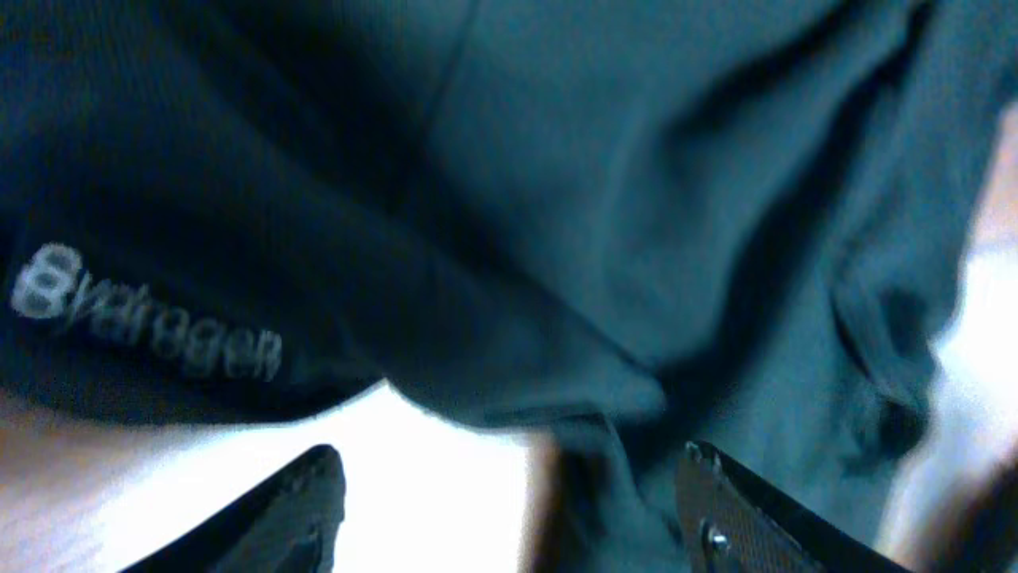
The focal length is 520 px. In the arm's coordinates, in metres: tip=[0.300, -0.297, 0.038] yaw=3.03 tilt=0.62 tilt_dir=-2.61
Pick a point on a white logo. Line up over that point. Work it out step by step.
White logo: pixel (58, 300)
Spot straight below the gripper: (423, 401)
Offset right in the image ≈ -0.070 m
Offset up in the image ≈ 0.030 m
Image right, in the arm's axes = (cos(yaw), sin(yaw)) = (cos(3.03), sin(3.03)) = (-0.994, 0.111)
Image up, in the arm's axes = (-sin(yaw), cos(yaw)) = (-0.111, -0.994)
Move = offset right × image right + offset up × image up = -0.070 × (-0.994, 0.111) + 0.030 × (-0.111, -0.994) = (0.066, -0.038) m
Goal = tip + move = (0.300, -0.297) + (0.066, -0.038) = (0.366, -0.335) m
Length of the move = √(0.066² + (-0.038)²) = 0.076 m
Lined up before the move (within 0.02 m)? 0.076 ≥ 0.02, so no
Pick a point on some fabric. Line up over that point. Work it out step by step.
Fabric: pixel (610, 253)
Spot straight below the gripper: (423, 401)
Offset right in the image ≈ 0.061 m
Offset up in the image ≈ 0.037 m
Image right, in the arm's axes = (cos(yaw), sin(yaw)) = (cos(3.03), sin(3.03)) = (-0.994, 0.111)
Image up, in the arm's axes = (-sin(yaw), cos(yaw)) = (-0.111, -0.994)
Move = offset right × image right + offset up × image up = 0.061 × (-0.994, 0.111) + 0.037 × (-0.111, -0.994) = (-0.065, -0.030) m
Goal = tip + move = (0.300, -0.297) + (-0.065, -0.030) = (0.235, -0.327) m
Length of the move = √((-0.065)² + (-0.030)²) = 0.072 m
Lined up before the move (within 0.02 m)? 0.072 ≥ 0.02, so no
